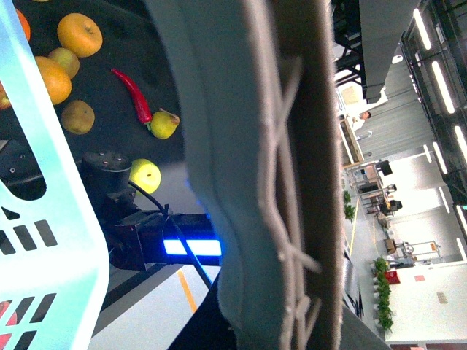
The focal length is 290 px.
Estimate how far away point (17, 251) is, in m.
0.225
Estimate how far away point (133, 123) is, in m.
0.692
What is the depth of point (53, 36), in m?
0.569
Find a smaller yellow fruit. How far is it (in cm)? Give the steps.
Location: (78, 117)
Edge pixels: (67, 131), (88, 105)
Apparent span = √((88 − 67)² + (131 − 105)²) = 33 px
Physical span ≈ 6.0 cm
Depth = focal length × physical span ÷ apparent span = 290 × 6.0 ÷ 33 = 52.7 cm
